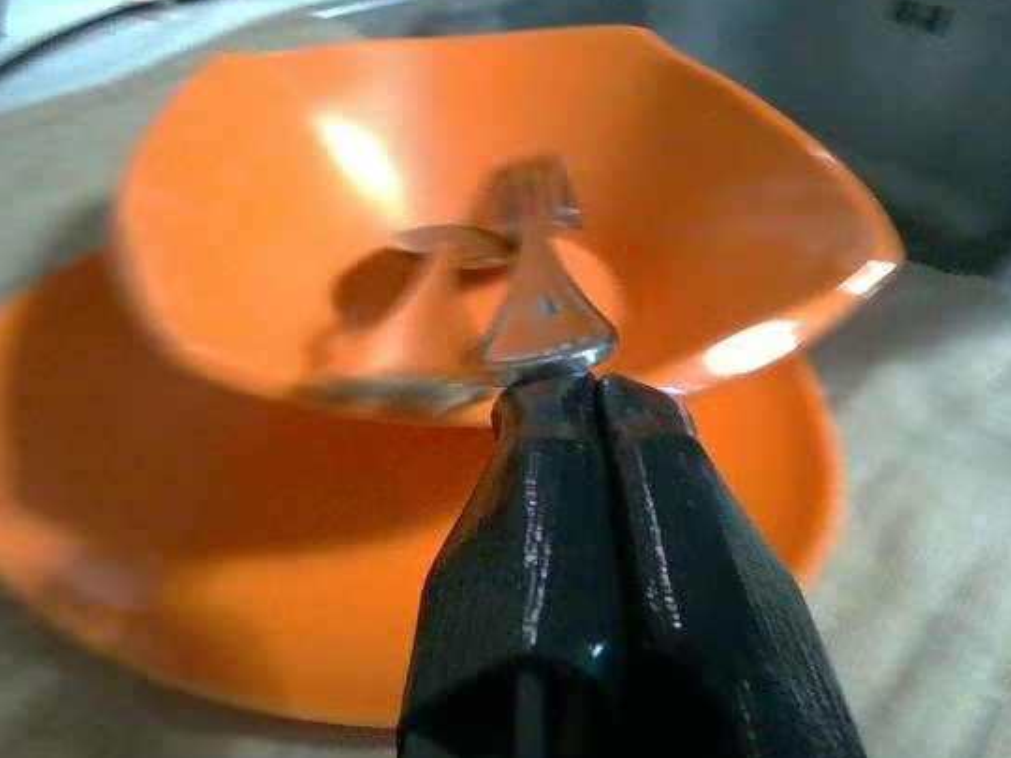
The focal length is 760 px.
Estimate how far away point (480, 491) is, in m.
0.076
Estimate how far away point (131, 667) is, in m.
0.149
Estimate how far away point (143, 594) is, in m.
0.158
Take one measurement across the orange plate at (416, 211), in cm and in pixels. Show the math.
Real size ≈ 18.9 cm
Edge pixels: (114, 214), (878, 207)
Size in the image = √((878 - 114)² + (214 - 207)²) = 764 px
